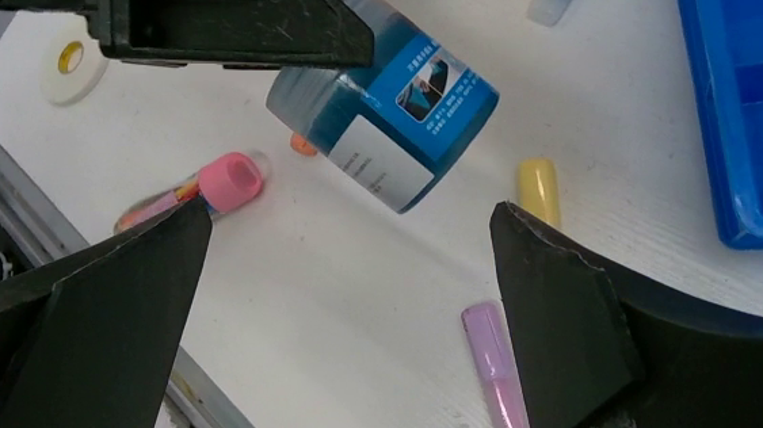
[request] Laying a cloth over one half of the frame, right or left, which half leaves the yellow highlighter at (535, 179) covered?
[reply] Right
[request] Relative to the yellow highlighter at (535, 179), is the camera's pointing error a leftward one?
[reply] Yes
